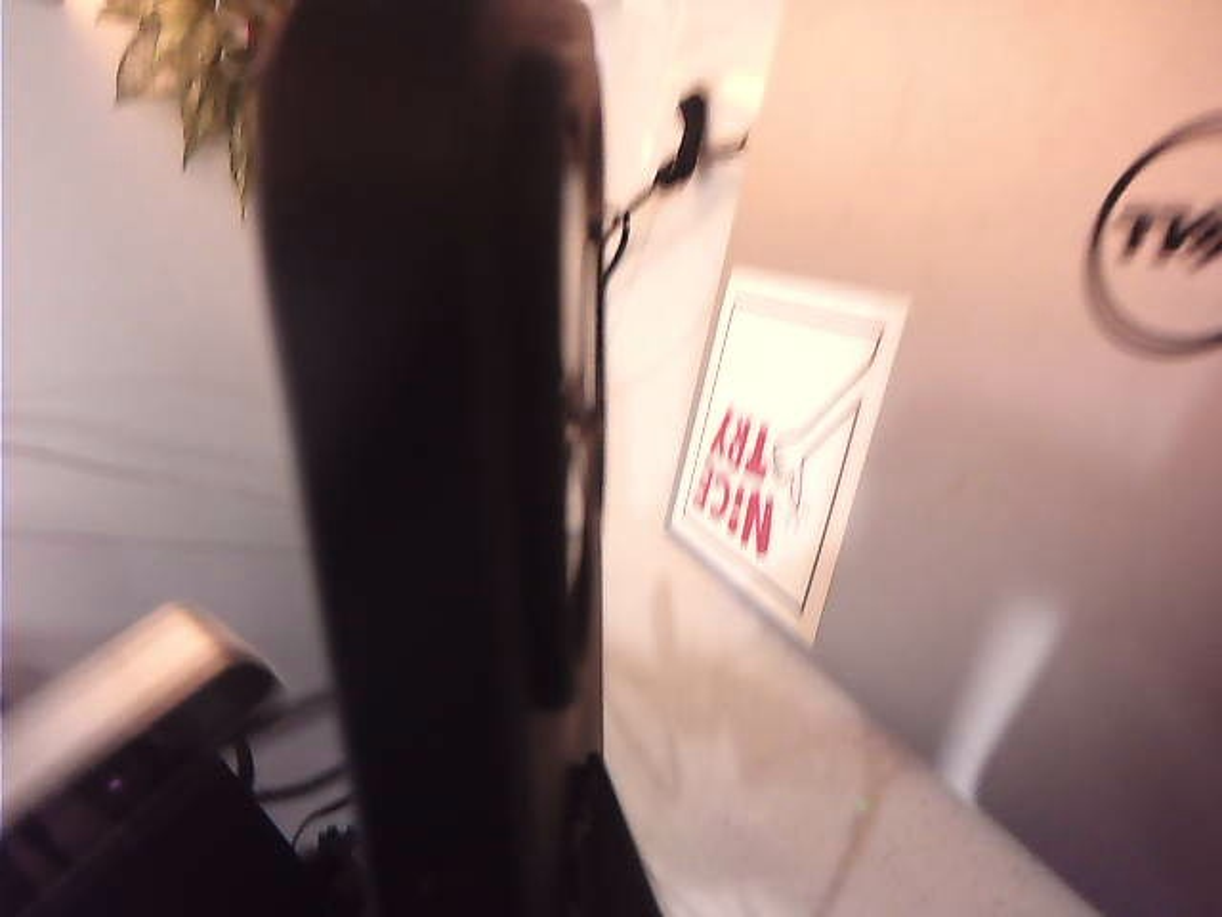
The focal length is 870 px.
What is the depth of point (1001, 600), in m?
0.170
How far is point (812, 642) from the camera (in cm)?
22.3
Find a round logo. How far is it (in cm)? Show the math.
Pixel: (1156, 239)
Opposite edges: (1154, 146), (1154, 352)
Size in the image = 352 − 146 = 206 px
True size ≈ 3.6 cm
Distance from the camera = focal length × true size / size in the image = 870 × 3.6 / 206 = 15.2 cm
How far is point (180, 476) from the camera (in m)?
0.913
